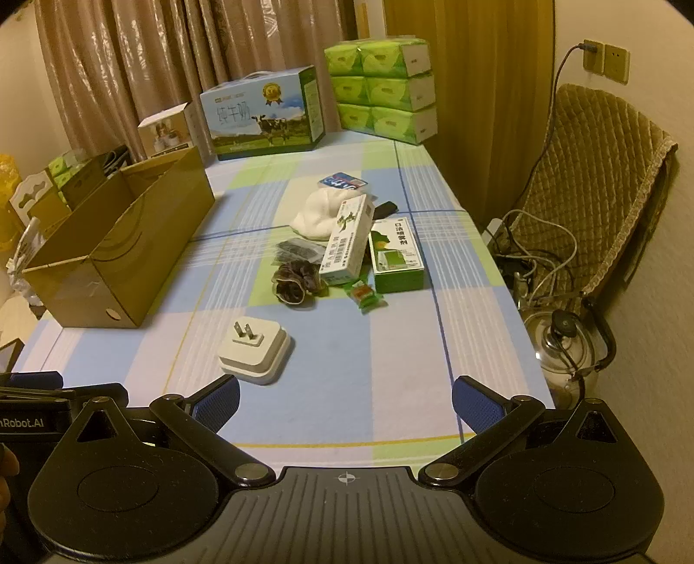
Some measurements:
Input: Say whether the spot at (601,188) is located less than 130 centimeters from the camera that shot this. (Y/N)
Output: Y
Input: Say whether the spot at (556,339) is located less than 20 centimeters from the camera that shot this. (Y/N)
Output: N
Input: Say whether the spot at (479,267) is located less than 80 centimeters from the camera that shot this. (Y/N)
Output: Y
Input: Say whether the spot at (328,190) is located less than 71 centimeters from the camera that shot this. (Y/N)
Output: Y
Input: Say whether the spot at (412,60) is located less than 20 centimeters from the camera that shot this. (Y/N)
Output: N
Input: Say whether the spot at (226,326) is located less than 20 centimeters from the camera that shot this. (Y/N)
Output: N
